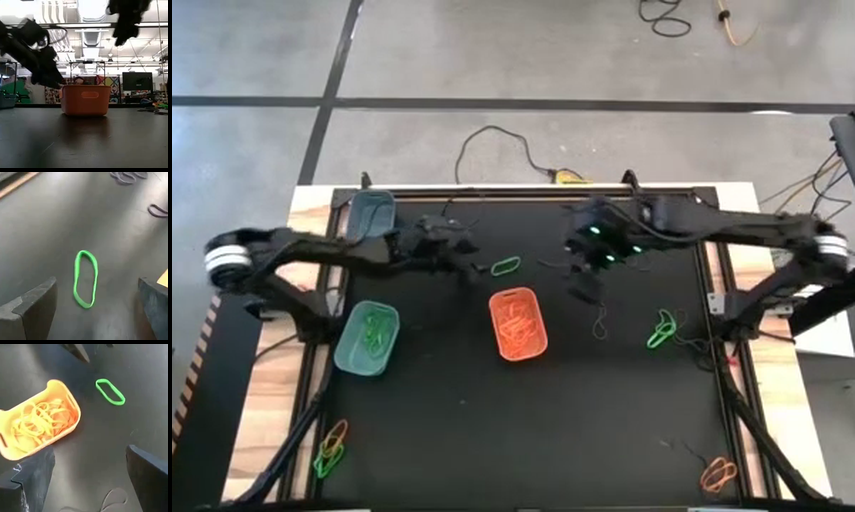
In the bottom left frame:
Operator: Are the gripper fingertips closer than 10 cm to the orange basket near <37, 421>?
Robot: No.
